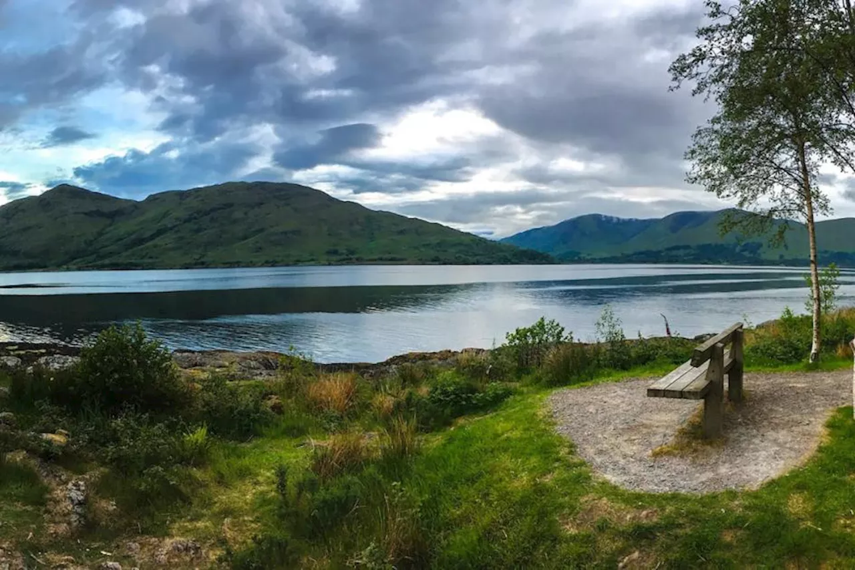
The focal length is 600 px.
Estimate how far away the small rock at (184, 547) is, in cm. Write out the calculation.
Opposite edges: (170, 545), (201, 552)
True size ≈ 36.1 cm
Size in the image = sqrt((201 - 170)^2 + (552 - 545)^2) = 32 px
Depth = focal length * true size / size in the image = 600 * 36.1 / 32 = 676.9 cm
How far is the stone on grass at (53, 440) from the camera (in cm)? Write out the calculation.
Opposite edges: (40, 436), (68, 440)
True size ≈ 38.2 cm
Size in the image = sqrt((68 - 40)^2 + (440 - 436)^2) = 28 px
Depth = focal length * true size / size in the image = 600 * 38.2 / 28 = 818.6 cm
